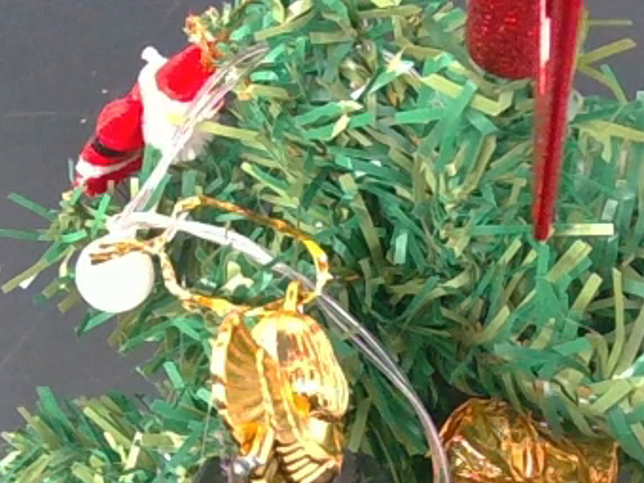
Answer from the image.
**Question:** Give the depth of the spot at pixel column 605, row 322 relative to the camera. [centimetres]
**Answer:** The spot at pixel column 605, row 322 lies at roughly 12.2 cm from the camera.

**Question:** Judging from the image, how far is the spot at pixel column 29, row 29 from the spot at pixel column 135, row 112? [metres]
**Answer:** Straight-line distance, the spot at pixel column 29, row 29 to the spot at pixel column 135, row 112: 0.412 m.

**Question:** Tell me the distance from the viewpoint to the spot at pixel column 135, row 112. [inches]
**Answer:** From the lens, the spot at pixel column 135, row 112 is about 6.1 in away.

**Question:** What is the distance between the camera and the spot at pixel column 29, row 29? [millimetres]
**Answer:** The spot at pixel column 29, row 29 sits 510 mm from the camera.

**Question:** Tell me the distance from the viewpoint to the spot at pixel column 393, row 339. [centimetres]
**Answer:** The range from the camera to the spot at pixel column 393, row 339 is 13.3 cm.

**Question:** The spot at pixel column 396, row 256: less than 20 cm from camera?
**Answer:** Yes

